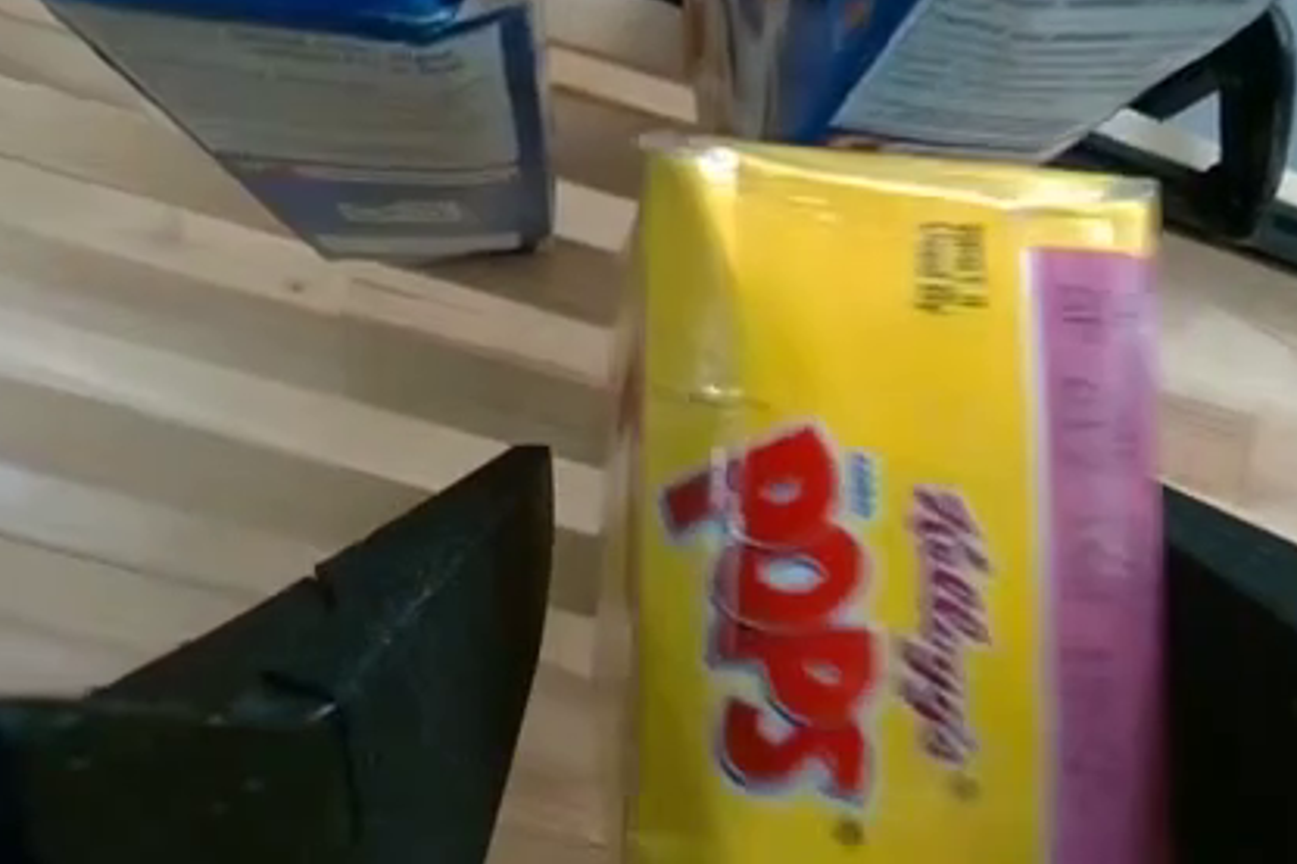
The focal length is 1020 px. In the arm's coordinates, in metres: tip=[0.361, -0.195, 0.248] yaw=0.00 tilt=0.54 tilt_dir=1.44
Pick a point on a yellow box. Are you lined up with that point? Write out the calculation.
Yellow box: at (893, 481)
Going straight down, the gripper lands at: (800, 484)
Offset right in the image: about 0.001 m
Offset up in the image: about 0.000 m
Image right, in the arm's axes = (cos(yaw), sin(yaw)) = (cos(0.00), sin(0.00)) = (1.000, 0.000)
Image up, in the arm's axes = (-sin(yaw), cos(yaw)) = (0.000, 1.000)
Move = offset right * image right + offset up * image up = 0.001 * (1.000, 0.000) + 0.000 * (0.000, 1.000) = (0.001, 0.000) m
Goal = tip + move = (0.361, -0.195) + (0.001, 0.000) = (0.362, -0.195) m
Length of the move = sqrt(0.001^2 + 0.000^2) = 0.001 m
Lined up (within 0.02 m)? 0.001 < 0.02, so yes
